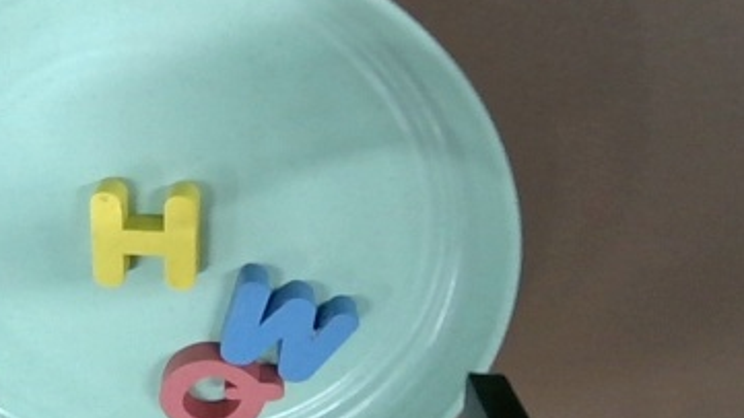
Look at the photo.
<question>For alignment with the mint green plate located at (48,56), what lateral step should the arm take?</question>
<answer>Left 50mm</answer>
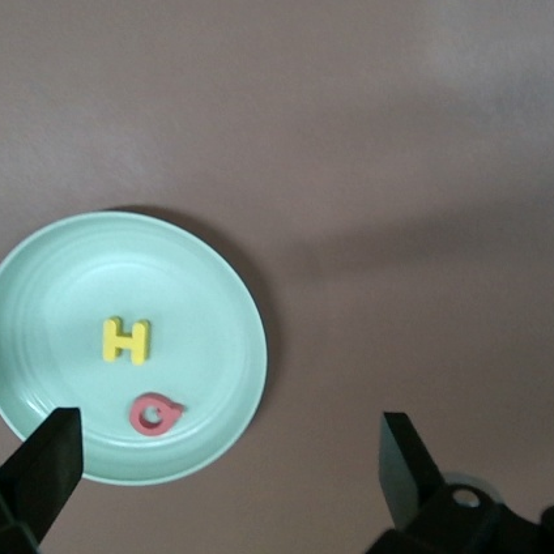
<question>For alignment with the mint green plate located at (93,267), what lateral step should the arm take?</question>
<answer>Left 109mm</answer>
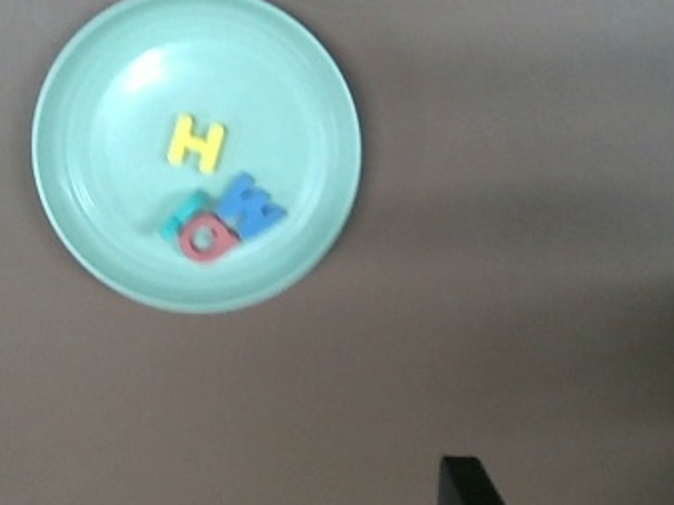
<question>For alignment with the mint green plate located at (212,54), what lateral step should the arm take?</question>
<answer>Left 21mm</answer>
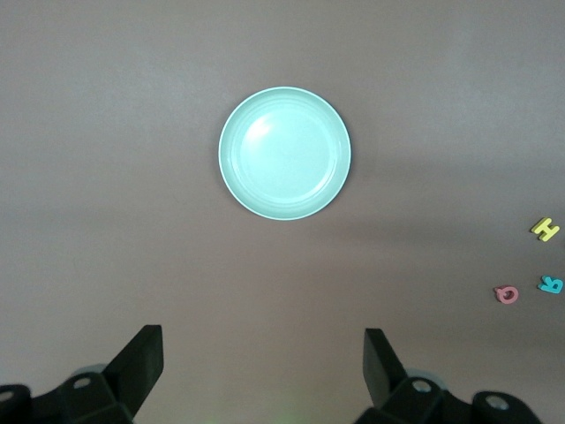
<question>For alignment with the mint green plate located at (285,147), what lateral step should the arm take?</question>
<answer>Right 10mm</answer>
